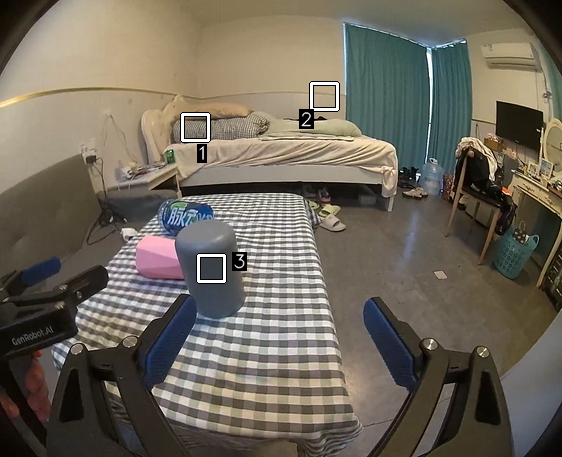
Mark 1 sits 1.65m from the camera.
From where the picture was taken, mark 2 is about 2.61m away.
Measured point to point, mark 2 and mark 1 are 1.99m apart.
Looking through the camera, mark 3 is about 0.21m away.
